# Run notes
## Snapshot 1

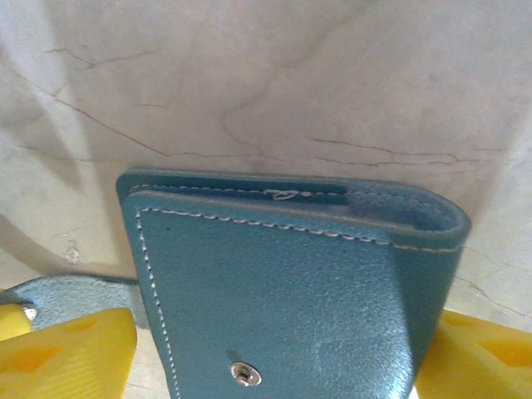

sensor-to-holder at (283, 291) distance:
71 millimeters.
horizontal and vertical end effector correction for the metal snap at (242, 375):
Left by 7 millimeters, down by 11 millimeters.
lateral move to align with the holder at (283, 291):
Right by 3 millimeters.
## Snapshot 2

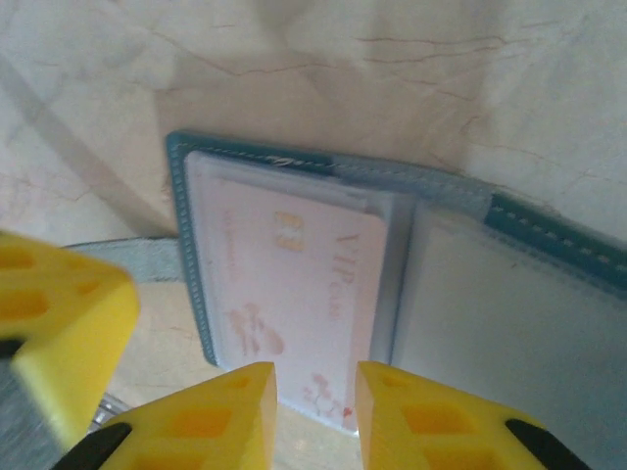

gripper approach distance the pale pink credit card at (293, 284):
30 millimeters.
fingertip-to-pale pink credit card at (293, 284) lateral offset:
Left by 6 millimeters.
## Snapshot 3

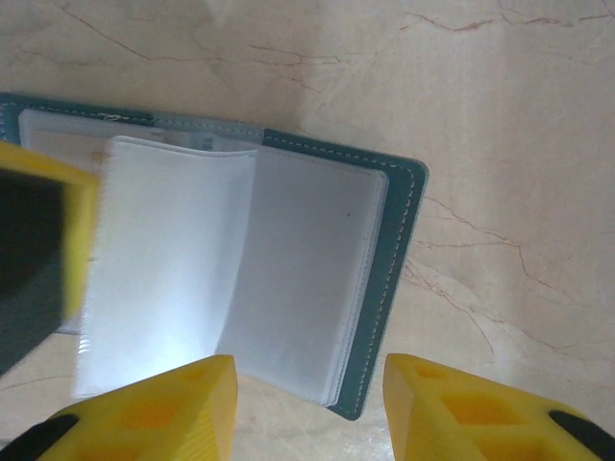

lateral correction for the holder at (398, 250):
Right.
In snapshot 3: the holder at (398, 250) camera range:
127 millimeters.
